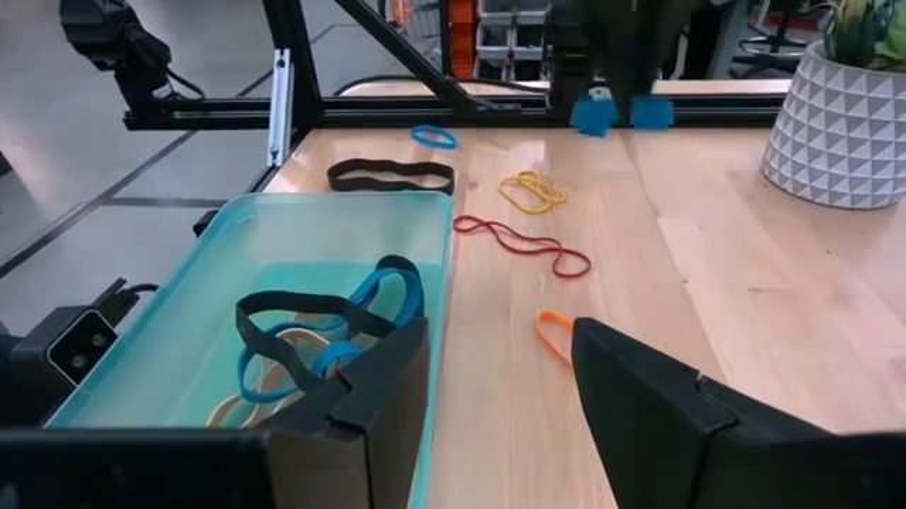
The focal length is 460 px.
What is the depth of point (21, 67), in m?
3.75
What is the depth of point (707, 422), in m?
0.06
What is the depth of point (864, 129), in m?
0.39
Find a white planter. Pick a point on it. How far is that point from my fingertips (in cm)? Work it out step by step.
Where the fingertips would meet: pixel (499, 335), depth ≈ 10.9 cm
White planter: pixel (835, 154), depth ≈ 41.5 cm
Forward = object depth − fingertip depth = 41.5 − 10.9 = 30.6 cm
Right of the fingertips ≈ 33.7 cm
Down from the fingertips ≈ -11.2 cm
Straight-line distance = √(forward² + right² + down²) = √(30.6² + 33.7² + (-11.2)²) = 46.9 cm
